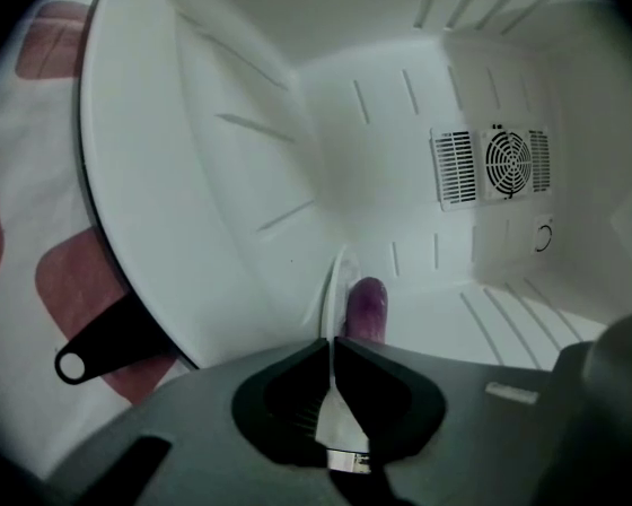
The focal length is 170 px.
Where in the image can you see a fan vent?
(491, 164)

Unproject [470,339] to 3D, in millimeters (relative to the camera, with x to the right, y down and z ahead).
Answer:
(174, 98, 138)

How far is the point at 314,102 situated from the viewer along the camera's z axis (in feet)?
0.531

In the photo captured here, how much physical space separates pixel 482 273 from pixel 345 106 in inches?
11.40

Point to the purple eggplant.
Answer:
(366, 306)

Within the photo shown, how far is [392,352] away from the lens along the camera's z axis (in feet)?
0.238

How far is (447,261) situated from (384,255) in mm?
91

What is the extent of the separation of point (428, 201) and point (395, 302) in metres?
0.142

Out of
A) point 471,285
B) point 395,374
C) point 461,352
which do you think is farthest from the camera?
point 471,285

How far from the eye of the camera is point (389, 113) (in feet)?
0.486

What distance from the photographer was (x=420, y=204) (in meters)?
0.181

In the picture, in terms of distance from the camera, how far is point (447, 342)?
14.8 centimetres

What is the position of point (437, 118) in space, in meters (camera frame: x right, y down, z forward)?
(0.133, -0.153, 0.135)

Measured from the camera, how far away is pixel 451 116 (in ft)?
0.421

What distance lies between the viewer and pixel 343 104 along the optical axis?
15.6cm

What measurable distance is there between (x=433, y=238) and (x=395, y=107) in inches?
6.47

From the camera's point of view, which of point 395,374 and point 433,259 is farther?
point 433,259

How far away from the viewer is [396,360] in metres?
0.064

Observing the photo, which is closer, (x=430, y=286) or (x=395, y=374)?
(x=395, y=374)
